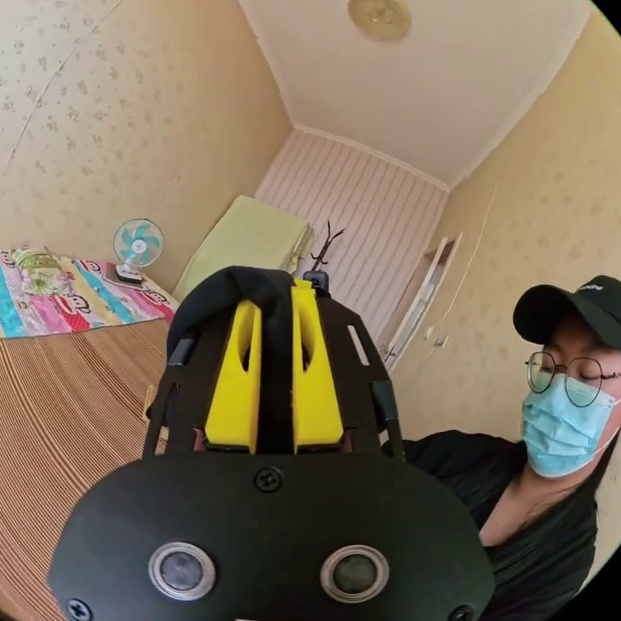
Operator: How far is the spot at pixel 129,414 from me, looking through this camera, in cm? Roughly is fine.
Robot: Around 58 cm.
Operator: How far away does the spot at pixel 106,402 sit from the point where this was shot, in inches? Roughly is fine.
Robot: 22 in, roughly.
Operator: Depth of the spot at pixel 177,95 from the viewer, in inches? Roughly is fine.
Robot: About 42 in.
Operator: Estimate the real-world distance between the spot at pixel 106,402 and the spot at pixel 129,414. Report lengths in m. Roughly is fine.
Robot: Around 0.09 m, point to point.
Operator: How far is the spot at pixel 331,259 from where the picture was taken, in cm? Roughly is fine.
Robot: About 257 cm from the camera.
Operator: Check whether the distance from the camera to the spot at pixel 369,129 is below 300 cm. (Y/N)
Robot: Y
